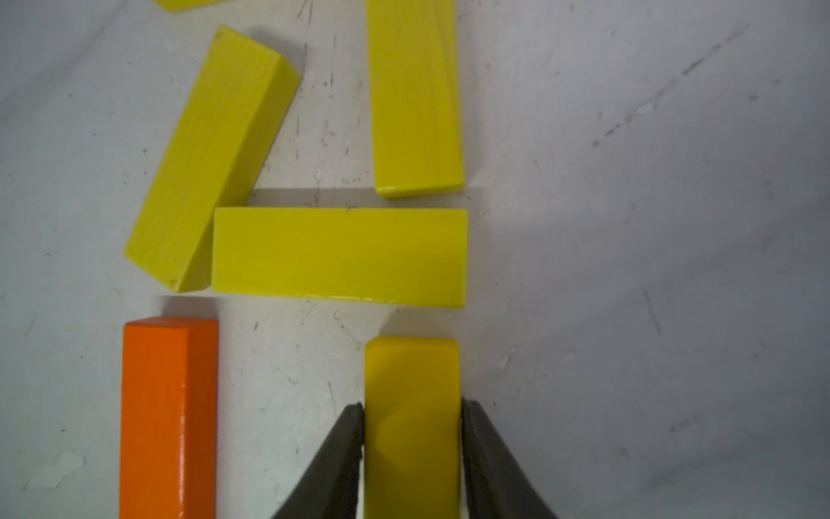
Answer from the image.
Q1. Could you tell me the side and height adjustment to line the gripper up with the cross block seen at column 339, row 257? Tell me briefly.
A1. Roughly 0.024 m to the left and 0.044 m up.

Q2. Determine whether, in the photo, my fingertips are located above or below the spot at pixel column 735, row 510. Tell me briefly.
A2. The fingertips appear above the spot at pixel column 735, row 510 in the photo.

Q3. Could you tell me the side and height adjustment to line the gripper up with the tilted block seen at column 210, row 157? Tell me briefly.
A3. Roughly 0.074 m to the left and 0.070 m up.

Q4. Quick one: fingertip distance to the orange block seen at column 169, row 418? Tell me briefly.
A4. It measures 0.090 m.

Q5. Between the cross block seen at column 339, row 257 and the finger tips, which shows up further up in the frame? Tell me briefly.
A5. In the frame, the cross block seen at column 339, row 257 appears further up.

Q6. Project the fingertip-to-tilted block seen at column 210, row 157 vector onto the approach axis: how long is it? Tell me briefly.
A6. Roughly 0.047 m.

